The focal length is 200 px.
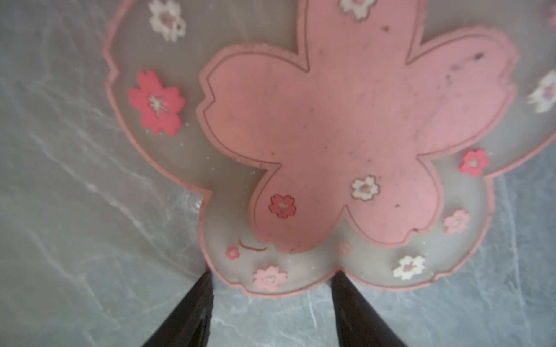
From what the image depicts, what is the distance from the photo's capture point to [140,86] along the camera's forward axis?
0.063 meters

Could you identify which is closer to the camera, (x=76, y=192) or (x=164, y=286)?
(x=76, y=192)

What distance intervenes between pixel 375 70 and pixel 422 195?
50mm

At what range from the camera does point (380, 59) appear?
0.200 ft

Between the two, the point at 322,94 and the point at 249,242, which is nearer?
the point at 322,94

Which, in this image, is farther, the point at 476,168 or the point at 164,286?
the point at 164,286

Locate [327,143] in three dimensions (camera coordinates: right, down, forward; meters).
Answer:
(0.017, -0.010, 0.070)

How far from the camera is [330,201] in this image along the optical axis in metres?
0.079

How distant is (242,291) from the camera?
99mm

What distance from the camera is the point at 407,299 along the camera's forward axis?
0.105m

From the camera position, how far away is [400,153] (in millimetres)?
73

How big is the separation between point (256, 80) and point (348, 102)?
3.0cm

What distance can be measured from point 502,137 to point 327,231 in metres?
0.070

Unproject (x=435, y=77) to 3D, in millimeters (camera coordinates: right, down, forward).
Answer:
(50, -28, 64)

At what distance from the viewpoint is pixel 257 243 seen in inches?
3.45

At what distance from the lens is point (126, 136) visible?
2.73 inches

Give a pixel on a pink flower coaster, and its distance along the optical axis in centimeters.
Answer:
(333, 118), 6.7 centimeters
